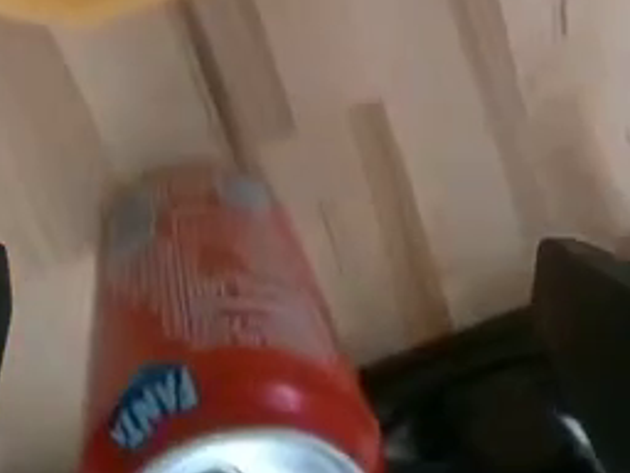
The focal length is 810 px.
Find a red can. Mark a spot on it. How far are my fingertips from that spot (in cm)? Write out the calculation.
Where the fingertips would meet: at (296, 289), depth ≈ 10.9 cm
Red can: at (235, 459), depth ≈ 15.4 cm
Forward = object depth - fingertip depth = 15.4 - 10.9 = 4.5 cm
Right of the fingertips ≈ -0.7 cm
Down from the fingertips ≈ 4.0 cm
Straight-line distance = √(forward² + right² + down²) = √(4.5² + (-0.7)² + 4.0²) = 6.1 cm
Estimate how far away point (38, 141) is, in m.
0.254
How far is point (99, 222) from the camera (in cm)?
26.7
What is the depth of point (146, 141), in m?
0.258
